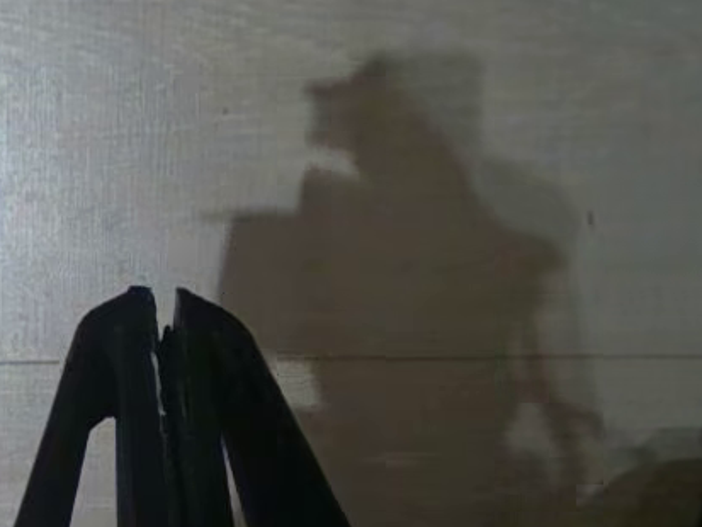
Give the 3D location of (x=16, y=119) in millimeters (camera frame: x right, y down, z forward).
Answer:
(-157, -70, 511)

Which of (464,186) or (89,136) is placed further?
(464,186)

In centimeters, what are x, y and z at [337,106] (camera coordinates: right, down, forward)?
(-0.9, -7.4, 54.7)

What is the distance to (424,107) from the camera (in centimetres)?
55.7

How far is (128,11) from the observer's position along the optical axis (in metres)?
0.52

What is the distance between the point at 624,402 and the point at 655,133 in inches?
5.14

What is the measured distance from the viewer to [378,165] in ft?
1.82

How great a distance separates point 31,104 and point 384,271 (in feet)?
0.62

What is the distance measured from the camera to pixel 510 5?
0.56 metres

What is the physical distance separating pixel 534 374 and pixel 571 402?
0.02 m

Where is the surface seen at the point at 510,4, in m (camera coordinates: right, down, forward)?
(0.069, -0.119, 0.561)

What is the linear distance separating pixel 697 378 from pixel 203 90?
0.930ft

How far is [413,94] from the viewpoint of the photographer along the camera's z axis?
1.822 ft

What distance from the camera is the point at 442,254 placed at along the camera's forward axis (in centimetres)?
56.6

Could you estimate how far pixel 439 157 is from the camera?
0.56 m

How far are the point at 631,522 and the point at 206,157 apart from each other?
11.23 inches

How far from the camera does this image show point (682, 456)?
0.60 m

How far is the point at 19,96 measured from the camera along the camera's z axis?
1.676 ft

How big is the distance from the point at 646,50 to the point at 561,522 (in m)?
0.23
